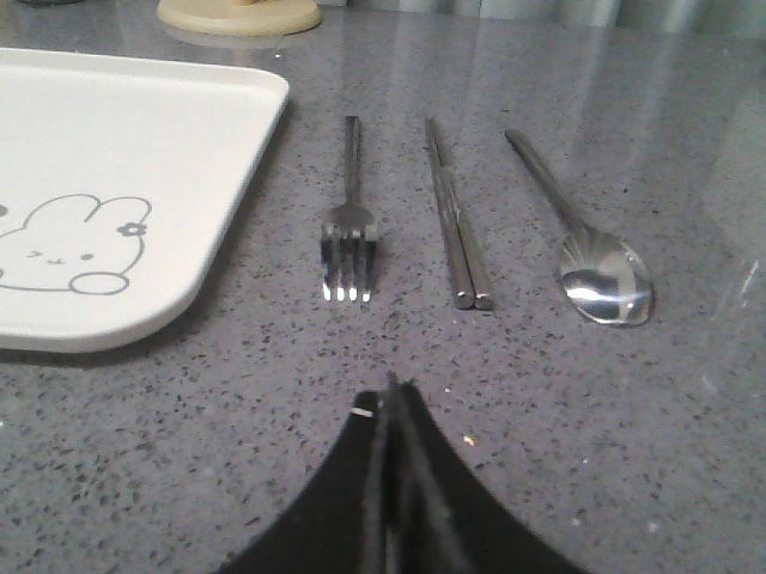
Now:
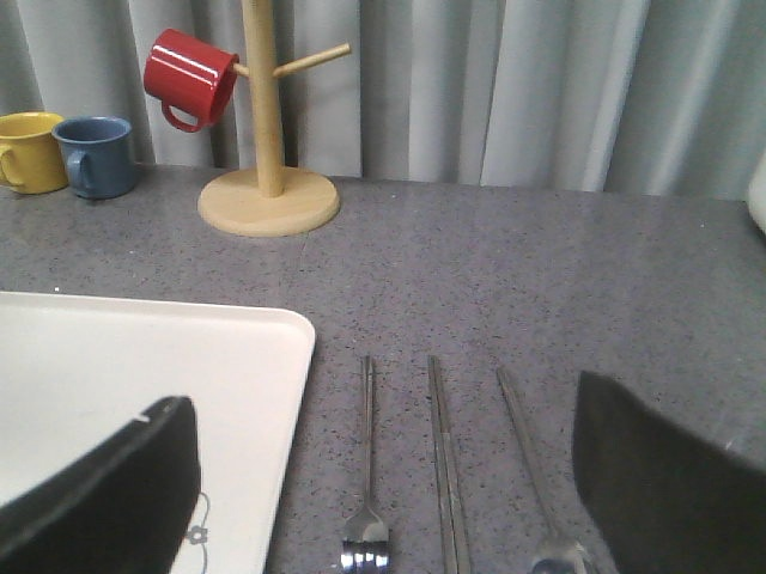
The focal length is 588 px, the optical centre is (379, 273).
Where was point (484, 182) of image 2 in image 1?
[483, 15]
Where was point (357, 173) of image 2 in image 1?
[341, 4]
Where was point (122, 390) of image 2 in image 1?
[49, 121]
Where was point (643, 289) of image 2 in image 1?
[667, 87]
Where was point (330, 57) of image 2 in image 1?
out of view
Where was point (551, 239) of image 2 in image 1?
[561, 52]
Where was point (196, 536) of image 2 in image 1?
[131, 230]
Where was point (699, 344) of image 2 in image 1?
[736, 123]
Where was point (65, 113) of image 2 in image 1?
out of view
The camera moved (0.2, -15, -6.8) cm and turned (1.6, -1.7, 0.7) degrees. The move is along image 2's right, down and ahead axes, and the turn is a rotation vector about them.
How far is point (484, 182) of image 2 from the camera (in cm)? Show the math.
Match in image 1: (483, 15)
Lens distortion: small
Without the rotation = (483, 15) rotated by (-1.6, 1.7, -0.7) degrees = (497, 32)
Disparity in y = 32 - 182 = -150 px
Pixels from centre = 32 - 273 = -241 px
Depth = (focal length * move down - pixels from centre * move ahead) / disparity = (588 * (-15) - (-241) * (-6.8)) / (-150) = (-8820 - 1638.8) / (-150) = -10458.8 / (-150) = 69.7 cm
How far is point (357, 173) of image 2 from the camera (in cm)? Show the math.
Match in image 1: (341, 4)
Lens distortion: small
Without the rotation = (341, 4) rotated by (-1.6, 1.7, -0.7) degrees = (356, 24)
Disparity in y = 24 - 173 = -149 px
Pixels from centre = 24 - 273 = -249 px
Depth = (focal length * move down - pixels from centre * move ahead) / disparity = (588 * (-15) - (-249) * (-6.8)) / (-149) = (-8820 - 1693.2) / (-149) = -10513.2 / (-149) = 70.6 cm
